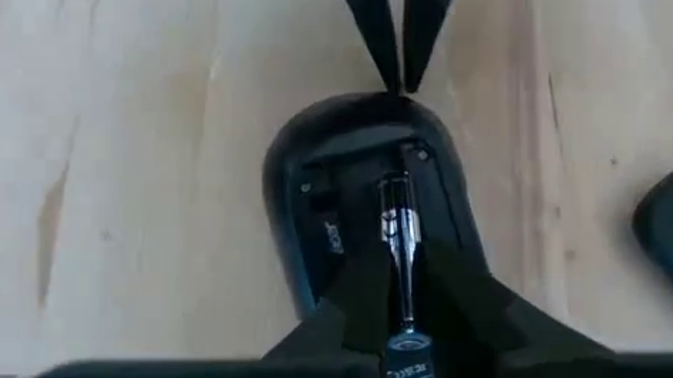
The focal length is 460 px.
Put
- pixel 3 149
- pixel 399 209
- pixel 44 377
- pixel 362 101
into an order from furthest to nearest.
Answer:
1. pixel 3 149
2. pixel 362 101
3. pixel 399 209
4. pixel 44 377

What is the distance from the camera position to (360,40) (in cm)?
17.8

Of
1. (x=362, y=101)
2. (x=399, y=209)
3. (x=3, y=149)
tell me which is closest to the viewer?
(x=399, y=209)

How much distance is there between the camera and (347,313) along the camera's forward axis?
0.227ft

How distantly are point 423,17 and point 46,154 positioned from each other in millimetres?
136

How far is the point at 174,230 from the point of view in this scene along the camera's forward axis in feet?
0.524

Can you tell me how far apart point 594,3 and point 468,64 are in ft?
0.210

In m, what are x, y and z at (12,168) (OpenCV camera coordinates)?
(-0.111, -0.007, 0.163)

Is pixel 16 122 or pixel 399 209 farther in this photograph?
pixel 16 122

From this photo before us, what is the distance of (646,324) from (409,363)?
0.102 m

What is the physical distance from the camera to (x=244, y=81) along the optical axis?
17.3 cm

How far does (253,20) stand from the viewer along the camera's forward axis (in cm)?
17.8

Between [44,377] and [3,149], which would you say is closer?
[44,377]

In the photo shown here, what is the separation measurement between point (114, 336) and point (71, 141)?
0.069m

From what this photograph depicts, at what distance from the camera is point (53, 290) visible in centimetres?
15.4

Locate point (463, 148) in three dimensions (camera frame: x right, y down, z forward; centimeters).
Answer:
(4.8, -1.5, 17.1)

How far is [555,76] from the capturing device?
0.179 metres

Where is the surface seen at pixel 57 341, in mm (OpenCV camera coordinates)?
(-88, 49, 151)

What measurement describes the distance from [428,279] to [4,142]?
0.155 meters

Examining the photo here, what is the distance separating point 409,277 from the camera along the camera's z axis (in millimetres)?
100

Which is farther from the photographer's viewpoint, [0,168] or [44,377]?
[0,168]

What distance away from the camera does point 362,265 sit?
89 mm

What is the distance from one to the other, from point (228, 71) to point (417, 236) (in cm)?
10.5
